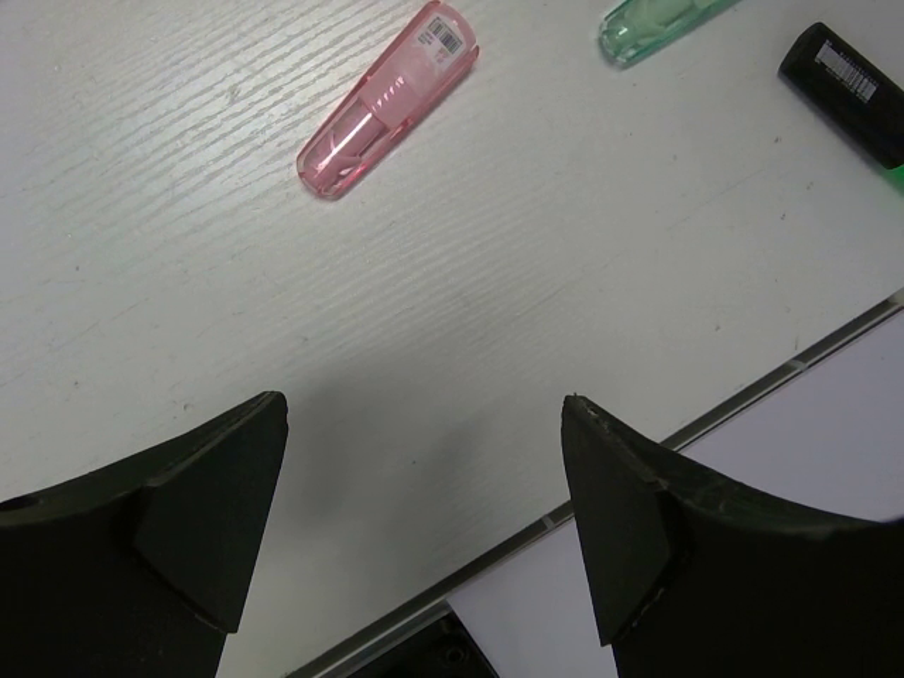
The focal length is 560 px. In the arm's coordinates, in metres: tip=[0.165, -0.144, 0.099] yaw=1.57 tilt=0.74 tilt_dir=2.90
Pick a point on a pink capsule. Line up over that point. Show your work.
Pink capsule: pixel (383, 102)
Where the gripper would land: (385, 349)
Gap right in the picture ≈ -0.001 m
Gap up in the picture ≈ 0.096 m
Picture right, in the arm's axes = (cos(yaw), sin(yaw)) = (cos(1.57), sin(1.57)) = (0.001, 1.000)
Picture up, in the arm's axes = (-sin(yaw), cos(yaw)) = (-1.000, 0.001)
Move = gap right * picture right + gap up * picture up = -0.001 * (0.001, 1.000) + 0.096 * (-1.000, 0.001) = (-0.096, -0.001) m
New position = tip + move = (0.165, -0.144) + (-0.096, -0.001) = (0.069, -0.145) m
Length of the move = sqrt((-0.096)^2 + (-0.001)^2) = 0.096 m
Lined up before the move (within 0.02 m)? 0.096 >= 0.02, so no
